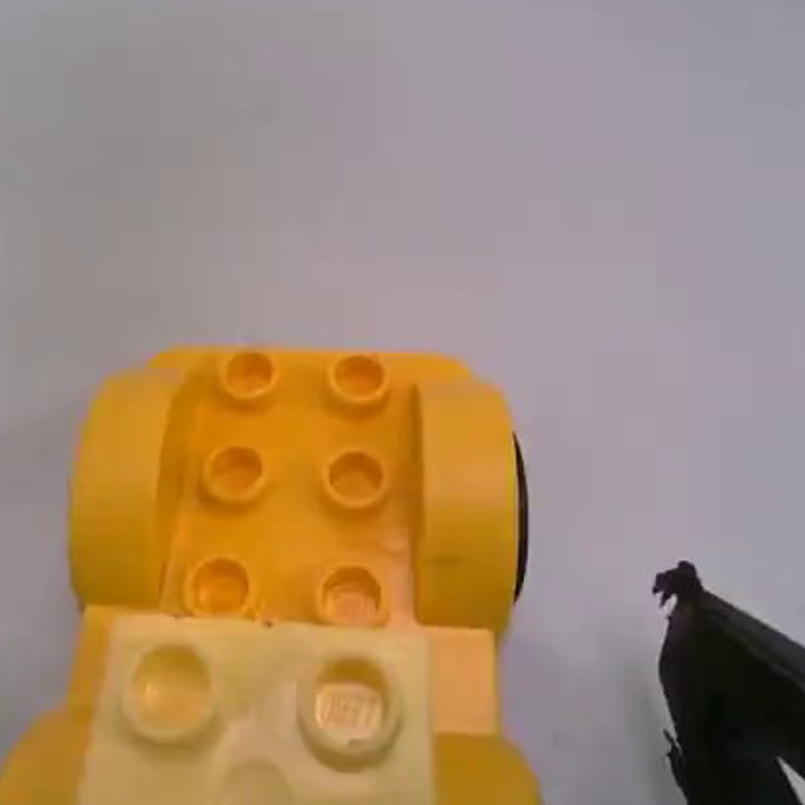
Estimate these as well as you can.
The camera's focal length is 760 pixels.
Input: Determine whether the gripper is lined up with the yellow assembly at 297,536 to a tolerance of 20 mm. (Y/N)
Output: Y
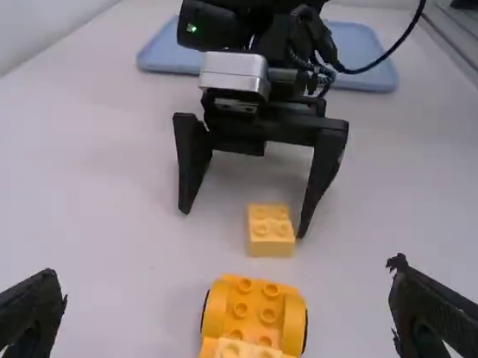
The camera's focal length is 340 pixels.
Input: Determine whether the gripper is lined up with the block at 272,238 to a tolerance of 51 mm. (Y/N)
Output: N
